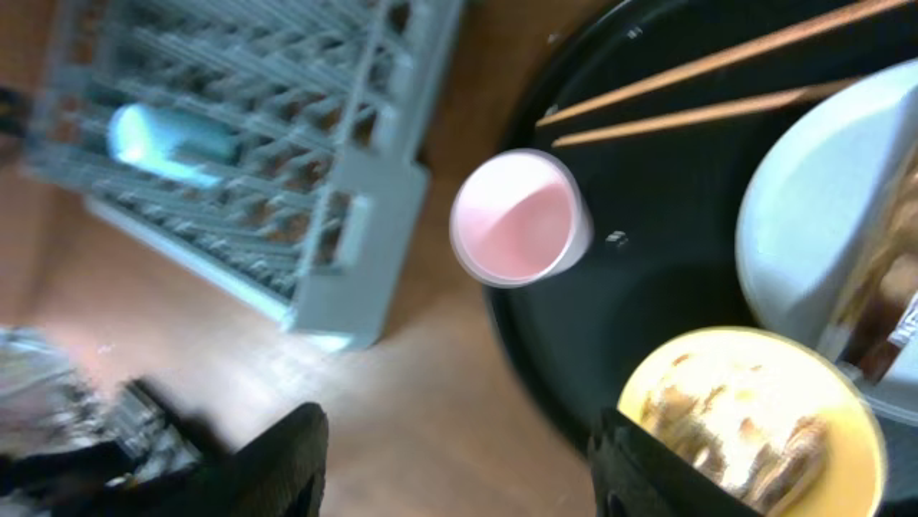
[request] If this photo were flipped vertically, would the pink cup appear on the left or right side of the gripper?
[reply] right
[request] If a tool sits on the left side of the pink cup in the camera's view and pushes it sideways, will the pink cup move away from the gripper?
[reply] yes
